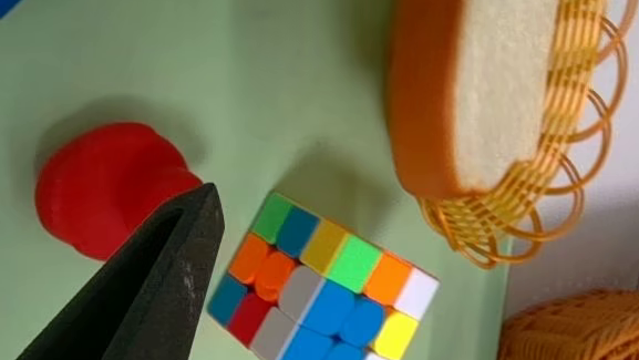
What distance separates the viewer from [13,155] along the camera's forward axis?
241 mm

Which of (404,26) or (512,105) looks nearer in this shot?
(404,26)

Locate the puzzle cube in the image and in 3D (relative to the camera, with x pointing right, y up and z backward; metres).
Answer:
(320, 299), at (0.001, -0.042, -0.252)

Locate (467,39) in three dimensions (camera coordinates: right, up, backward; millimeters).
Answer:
(44, 41, -209)

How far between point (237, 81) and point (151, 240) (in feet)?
0.58

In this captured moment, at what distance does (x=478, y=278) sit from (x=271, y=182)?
0.15 metres

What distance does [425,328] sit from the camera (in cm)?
37.1

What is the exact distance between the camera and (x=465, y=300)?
38.1 centimetres

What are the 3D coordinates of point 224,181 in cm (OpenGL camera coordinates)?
(-3.5, -0.1, -28.4)

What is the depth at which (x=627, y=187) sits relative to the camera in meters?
0.45

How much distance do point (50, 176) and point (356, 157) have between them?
5.07 inches

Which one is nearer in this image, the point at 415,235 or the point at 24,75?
the point at 24,75

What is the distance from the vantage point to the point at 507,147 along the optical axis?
0.27 m

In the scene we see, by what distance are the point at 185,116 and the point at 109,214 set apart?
1.98 inches

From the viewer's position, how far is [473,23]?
0.21 m

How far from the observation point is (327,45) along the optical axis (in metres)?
0.29

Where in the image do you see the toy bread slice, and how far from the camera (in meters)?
[481,44], 0.219 meters

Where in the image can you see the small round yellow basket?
[591, 112]

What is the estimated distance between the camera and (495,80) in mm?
239

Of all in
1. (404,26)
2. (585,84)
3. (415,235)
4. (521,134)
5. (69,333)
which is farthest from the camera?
(415,235)
